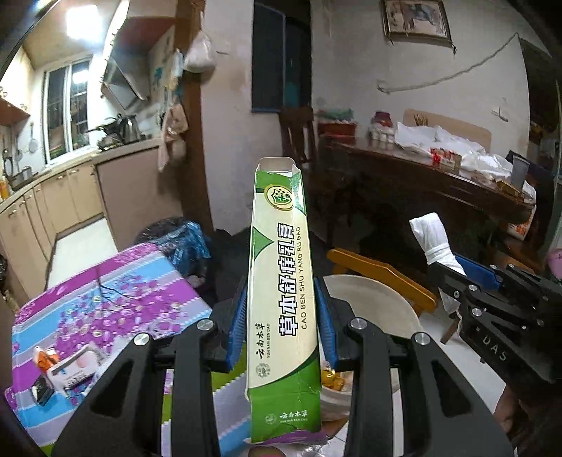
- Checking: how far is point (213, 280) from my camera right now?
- 1003 mm.
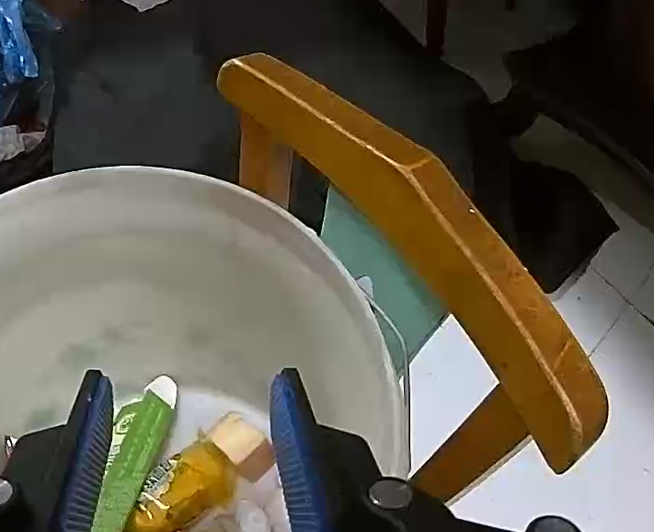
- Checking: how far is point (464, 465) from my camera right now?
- 265 mm.
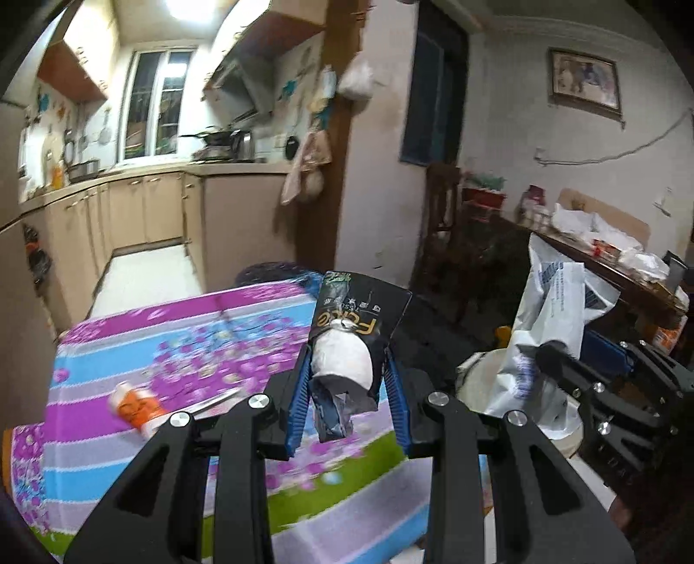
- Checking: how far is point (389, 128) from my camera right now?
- 1149 mm.
